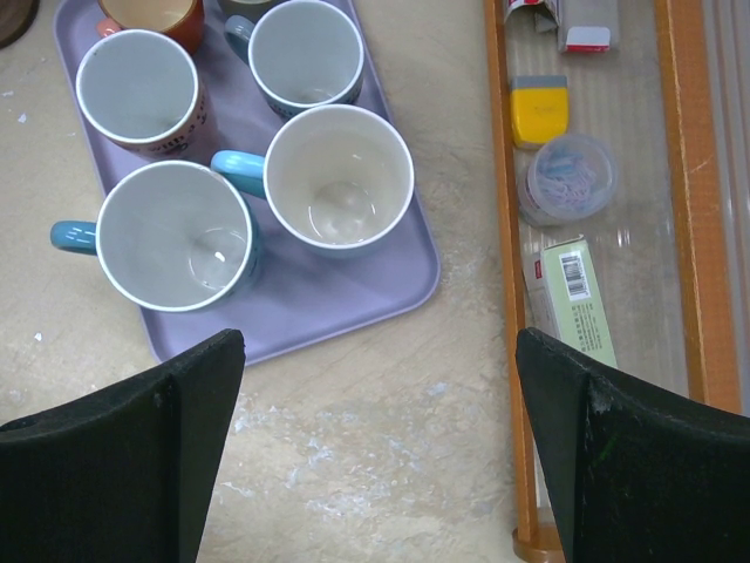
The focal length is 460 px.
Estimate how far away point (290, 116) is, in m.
0.290
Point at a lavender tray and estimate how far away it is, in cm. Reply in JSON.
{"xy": [308, 298], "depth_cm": 34.8}
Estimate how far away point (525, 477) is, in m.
0.331
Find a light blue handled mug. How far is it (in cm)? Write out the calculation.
Pixel: (302, 52)
Endpoints: (251, 68), (362, 41)
Apparent size = √((362 − 251)² + (68 − 41)²) = 114 px
Physical size ≈ 6.9 cm
Distance from the camera = focal length × physical size / apparent size = 460 × 6.9 / 114 = 27.8 cm
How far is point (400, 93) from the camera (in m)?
0.369
